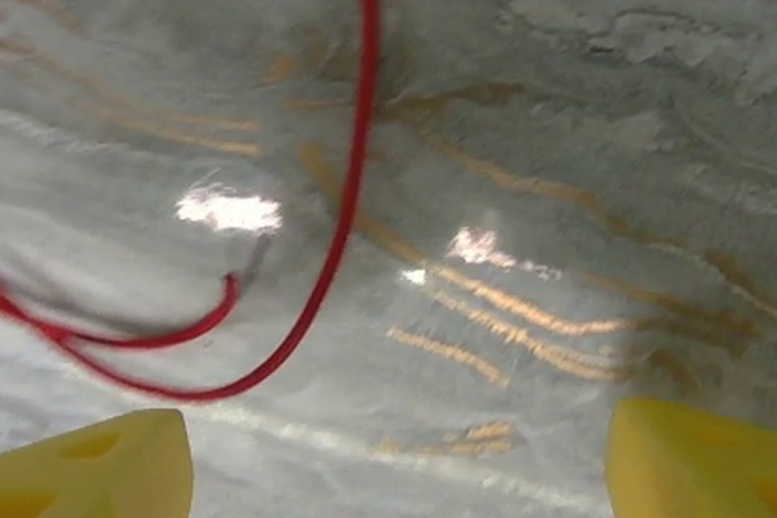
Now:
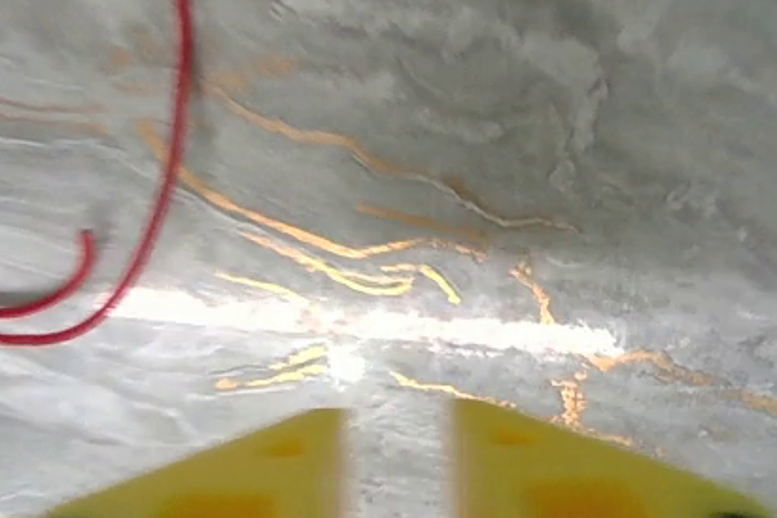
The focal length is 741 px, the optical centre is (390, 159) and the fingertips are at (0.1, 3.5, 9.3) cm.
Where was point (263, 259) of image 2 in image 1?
[447, 321]
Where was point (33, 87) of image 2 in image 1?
[169, 93]
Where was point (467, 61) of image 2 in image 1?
[772, 108]
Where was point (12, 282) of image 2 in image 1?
[138, 312]
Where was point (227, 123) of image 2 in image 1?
[419, 158]
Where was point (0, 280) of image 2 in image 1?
[125, 308]
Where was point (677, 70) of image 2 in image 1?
out of view
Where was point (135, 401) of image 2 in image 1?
[276, 450]
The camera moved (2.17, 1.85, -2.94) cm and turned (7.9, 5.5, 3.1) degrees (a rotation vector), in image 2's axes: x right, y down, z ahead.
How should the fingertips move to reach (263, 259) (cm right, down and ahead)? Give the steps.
In image 1: (447, 321)
Lens distortion: small
With the camera's turn undone = (447, 321) rotated by (-7.9, -5.5, -3.1) degrees = (388, 430)
Parallax in y = 430 - 259 = 171 px
Pixels from centre = 430 - 159 = 271 px
Depth = (focal length · move down - pixels from centre · move ahead) / parallax = (741 · 1.85 - 271 · (-2.94)) / 171 = (1370.85 - (-796.74)) / 171 = 2167.59 / 171 = 12.7 cm
Right of the camera = (x - centre x) · depth / focal length = (263 - 390) · 12.7 / 741 = -2.2 cm
Down from the camera = (y - centre y) · depth / focal length = (259 - 159) · 12.7 / 741 = 1.7 cm
Offset = (right, down, depth) - fingertips = (-2.2, 1.7, 12.7) - (0.1, 3.5, 9.3) = (-2.3, -1.8, 3.4) cm
Between the fingers? no
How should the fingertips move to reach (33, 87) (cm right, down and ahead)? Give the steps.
In image 1: (169, 93)
Lens distortion: small
With the camera's turn undone = (169, 93) rotated by (-7.9, -5.5, -3.1) degrees = (89, 209)
Parallax in y = 209 - 87 = 122 px
Pixels from centre = 209 - 159 = 50 px
Depth = (focal length · move down - pixels from centre · move ahead) / parallax = (741 · 1.85 - 50 · (-2.94)) / 122 = (1370.85 - (-147)) / 122 = 1517.85 / 122 = 12.4 cm
Right of the camera = (x - centre x) · depth / focal length = (33 - 390) · 12.4 / 741 = -6.0 cm
Down from the camera = (y - centre y) · depth / focal length = (87 - 159) · 12.4 / 741 = -1.2 cm
Offset = (right, down, depth) - fingertips = (-6.0, -1.2, 12.4) - (0.1, 3.5, 9.3) = (-6.1, -4.7, 3.1) cm
Between the fingers? no
